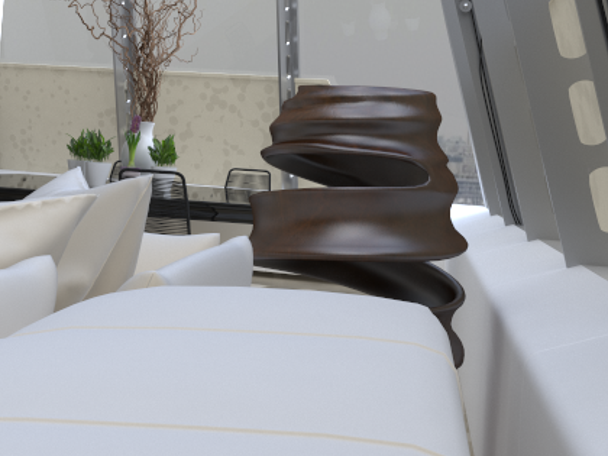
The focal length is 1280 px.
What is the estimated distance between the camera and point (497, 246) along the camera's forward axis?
595 cm

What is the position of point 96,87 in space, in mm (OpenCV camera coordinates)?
(-1889, -1282, 11710)

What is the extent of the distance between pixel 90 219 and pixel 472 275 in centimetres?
345

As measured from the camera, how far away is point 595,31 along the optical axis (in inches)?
106

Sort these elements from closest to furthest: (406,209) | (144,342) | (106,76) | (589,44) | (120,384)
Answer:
1. (120,384)
2. (144,342)
3. (589,44)
4. (406,209)
5. (106,76)

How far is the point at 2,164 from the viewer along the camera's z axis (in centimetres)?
1231

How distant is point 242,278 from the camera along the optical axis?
95.9 inches

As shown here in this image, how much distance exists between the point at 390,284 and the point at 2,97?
880 cm

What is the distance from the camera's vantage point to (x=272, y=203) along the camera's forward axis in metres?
3.51

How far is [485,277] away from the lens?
4.69 m

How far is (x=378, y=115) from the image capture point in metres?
3.43

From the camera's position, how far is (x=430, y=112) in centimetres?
354

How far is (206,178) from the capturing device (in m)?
11.6

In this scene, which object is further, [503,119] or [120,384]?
[503,119]

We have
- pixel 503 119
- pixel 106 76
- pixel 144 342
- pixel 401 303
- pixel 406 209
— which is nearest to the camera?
pixel 144 342

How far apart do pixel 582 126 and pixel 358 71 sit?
20.0ft

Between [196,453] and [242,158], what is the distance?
35.3ft

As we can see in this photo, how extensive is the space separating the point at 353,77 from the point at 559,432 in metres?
9.00

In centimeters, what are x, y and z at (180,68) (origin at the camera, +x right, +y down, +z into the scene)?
(-111, -143, 1146)

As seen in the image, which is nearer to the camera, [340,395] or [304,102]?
[340,395]

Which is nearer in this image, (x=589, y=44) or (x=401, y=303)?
(x=401, y=303)

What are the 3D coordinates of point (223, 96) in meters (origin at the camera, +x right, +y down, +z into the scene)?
(-0.71, -1.16, 11.31)

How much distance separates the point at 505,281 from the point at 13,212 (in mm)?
2786
